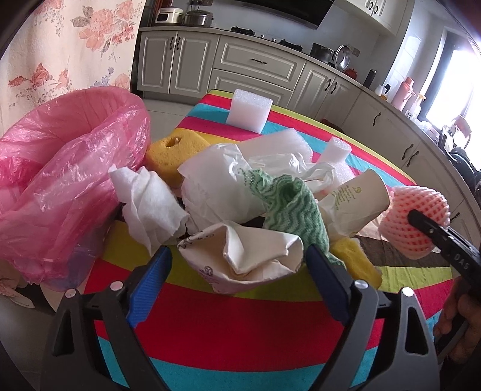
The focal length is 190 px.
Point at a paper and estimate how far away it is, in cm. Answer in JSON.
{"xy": [236, 258], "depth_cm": 9.9}
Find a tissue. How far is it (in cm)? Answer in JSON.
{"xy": [154, 217], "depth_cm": 10.9}
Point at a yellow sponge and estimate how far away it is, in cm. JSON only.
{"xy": [346, 249], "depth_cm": 13.5}
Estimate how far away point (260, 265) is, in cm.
10.0
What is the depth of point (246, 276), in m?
0.100
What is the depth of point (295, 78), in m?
1.292
